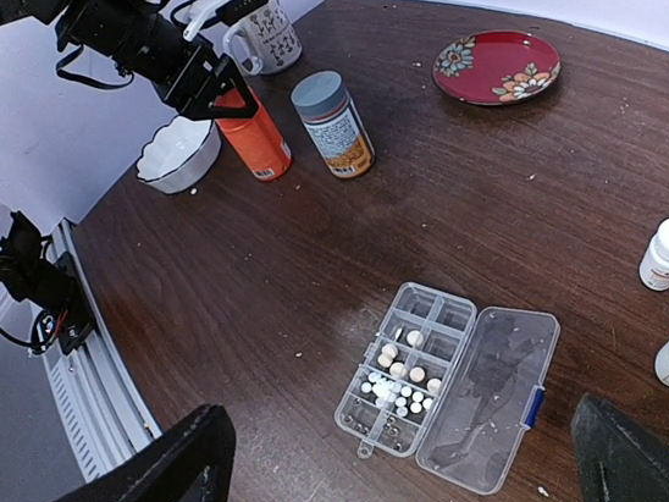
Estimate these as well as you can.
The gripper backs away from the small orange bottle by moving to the right.
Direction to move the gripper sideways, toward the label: left.
